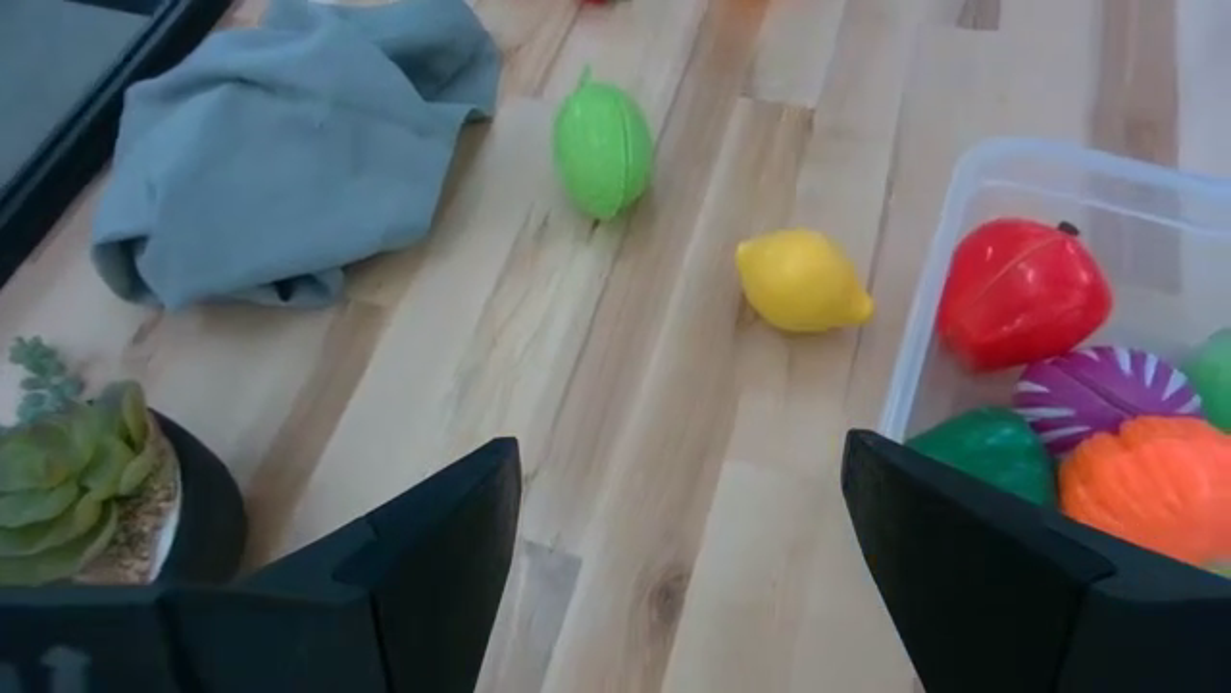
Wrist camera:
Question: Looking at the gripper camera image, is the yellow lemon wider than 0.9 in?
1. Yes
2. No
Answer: 1. Yes

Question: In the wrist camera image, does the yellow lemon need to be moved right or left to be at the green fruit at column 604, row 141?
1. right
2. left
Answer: 2. left

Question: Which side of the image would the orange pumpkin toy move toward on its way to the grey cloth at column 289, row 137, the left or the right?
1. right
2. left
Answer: 2. left

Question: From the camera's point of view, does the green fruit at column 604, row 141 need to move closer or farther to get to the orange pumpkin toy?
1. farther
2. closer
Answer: 2. closer

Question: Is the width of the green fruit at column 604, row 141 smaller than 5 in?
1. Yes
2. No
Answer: 1. Yes

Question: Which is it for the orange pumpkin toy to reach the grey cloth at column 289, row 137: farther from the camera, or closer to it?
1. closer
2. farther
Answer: 2. farther

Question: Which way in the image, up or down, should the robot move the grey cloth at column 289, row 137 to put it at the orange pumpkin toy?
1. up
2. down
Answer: 2. down

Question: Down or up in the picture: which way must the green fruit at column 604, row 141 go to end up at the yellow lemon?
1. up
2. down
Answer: 2. down

